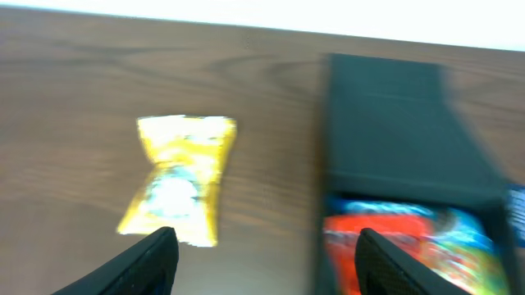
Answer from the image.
The Oreo packet @ (186, 140): nearer than 200mm to the end effector's fingertips? Format: JSON
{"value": false}
